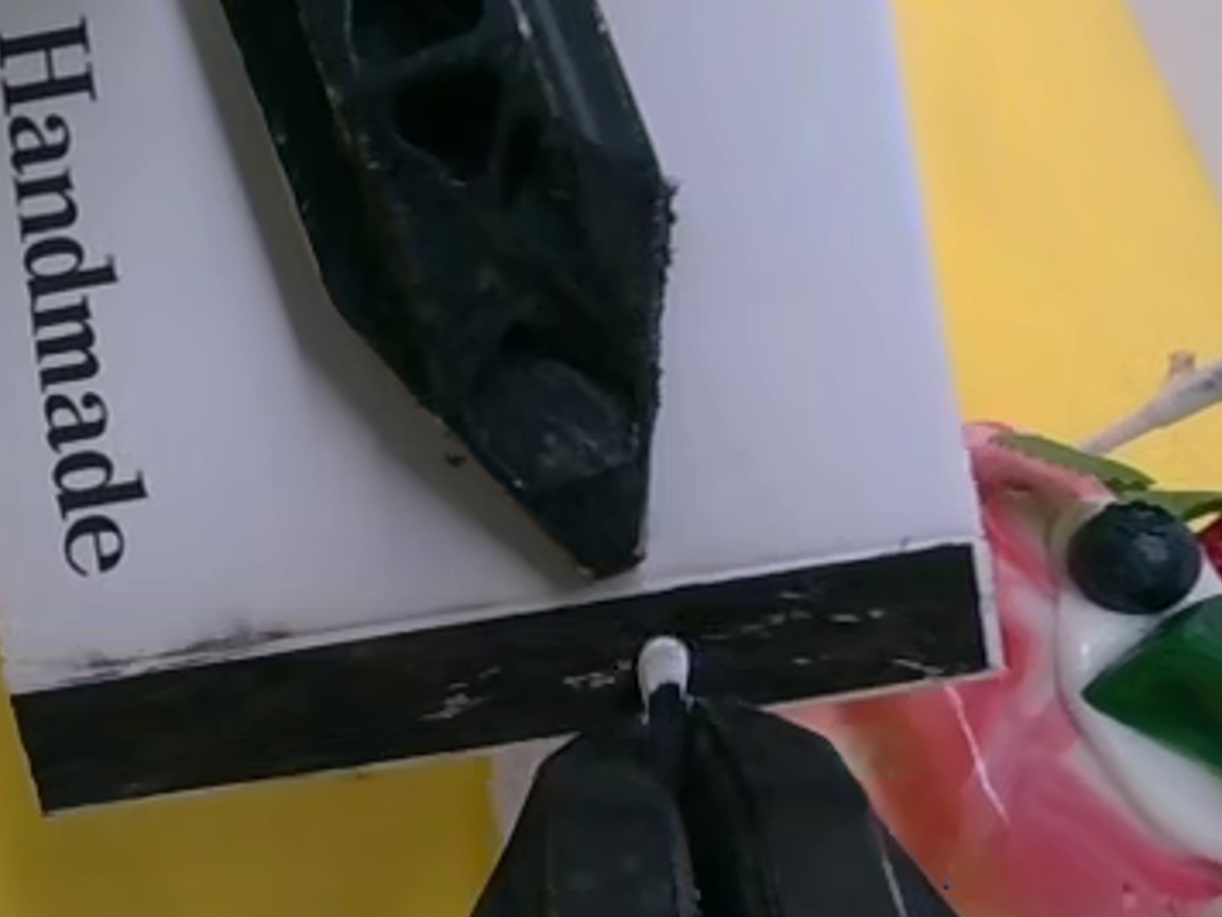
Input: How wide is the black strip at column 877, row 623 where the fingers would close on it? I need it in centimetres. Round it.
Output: About 1 cm across.
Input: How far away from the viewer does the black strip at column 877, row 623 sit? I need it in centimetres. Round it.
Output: About 11 cm from the camera.
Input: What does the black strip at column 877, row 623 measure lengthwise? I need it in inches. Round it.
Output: Approximately 3 in.
